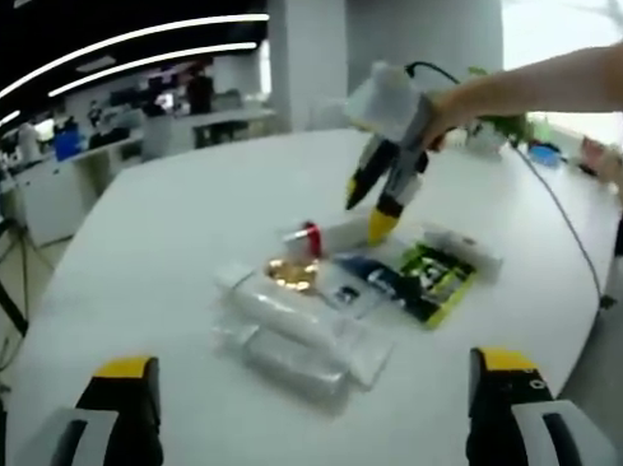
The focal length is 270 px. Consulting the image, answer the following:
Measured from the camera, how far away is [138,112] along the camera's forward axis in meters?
2.505

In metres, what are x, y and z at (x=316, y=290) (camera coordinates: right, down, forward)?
(0.005, 0.063, 0.292)

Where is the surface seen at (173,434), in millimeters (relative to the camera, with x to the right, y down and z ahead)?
(-107, 156, 147)

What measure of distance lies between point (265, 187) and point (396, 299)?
397 millimetres

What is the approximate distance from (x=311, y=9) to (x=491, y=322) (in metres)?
3.232

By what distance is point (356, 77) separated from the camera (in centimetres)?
337.3

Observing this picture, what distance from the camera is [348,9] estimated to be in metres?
2.977

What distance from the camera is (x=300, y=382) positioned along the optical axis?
7.43 inches

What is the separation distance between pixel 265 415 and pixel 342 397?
0.061 m

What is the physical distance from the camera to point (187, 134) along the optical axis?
79.60 inches

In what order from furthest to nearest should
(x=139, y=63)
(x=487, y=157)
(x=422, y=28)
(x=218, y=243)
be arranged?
1. (x=139, y=63)
2. (x=422, y=28)
3. (x=487, y=157)
4. (x=218, y=243)

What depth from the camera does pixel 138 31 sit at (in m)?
2.901

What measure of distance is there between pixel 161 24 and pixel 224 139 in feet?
9.109

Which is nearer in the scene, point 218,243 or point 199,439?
point 199,439

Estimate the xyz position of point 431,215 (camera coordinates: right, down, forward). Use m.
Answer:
(0.206, -0.029, 0.436)

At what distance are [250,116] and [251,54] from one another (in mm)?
2767

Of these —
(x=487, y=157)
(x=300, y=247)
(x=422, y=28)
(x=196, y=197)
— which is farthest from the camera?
(x=422, y=28)

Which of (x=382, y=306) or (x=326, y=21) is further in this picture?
(x=326, y=21)

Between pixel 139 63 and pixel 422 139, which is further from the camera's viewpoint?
pixel 139 63

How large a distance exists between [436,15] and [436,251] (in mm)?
3083

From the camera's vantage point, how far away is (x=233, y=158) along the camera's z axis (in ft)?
2.727

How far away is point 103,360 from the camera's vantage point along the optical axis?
0.195m

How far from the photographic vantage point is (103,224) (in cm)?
46.7
